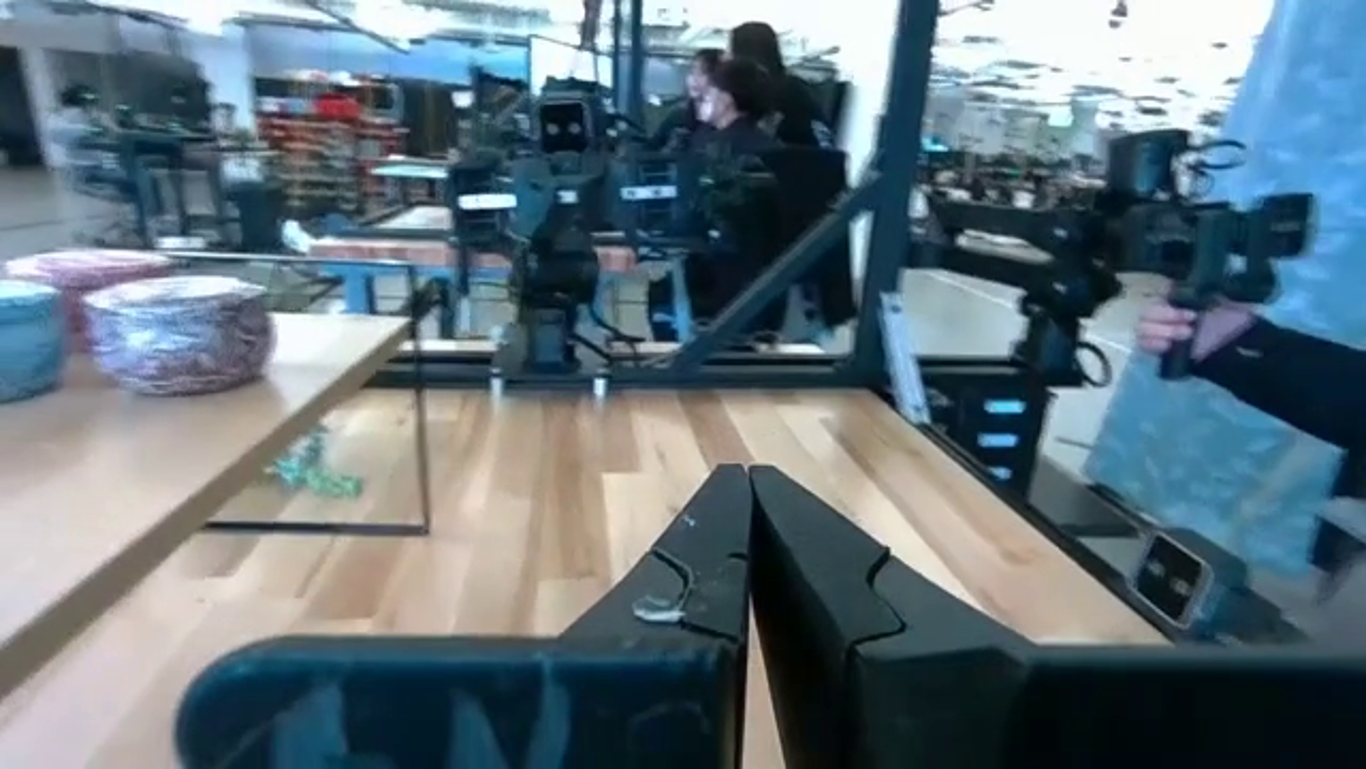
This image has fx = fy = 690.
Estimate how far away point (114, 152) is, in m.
3.29
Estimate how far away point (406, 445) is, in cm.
61.0
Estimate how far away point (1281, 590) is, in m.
2.09
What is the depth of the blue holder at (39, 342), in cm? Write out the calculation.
True size ~ 4.5 cm
Edge pixels: (33, 285), (33, 396)
Apparent size = 396 - 285 = 111 px
Depth = focal length * true size / apparent size = 690 * 4.5 / 111 = 28.0 cm
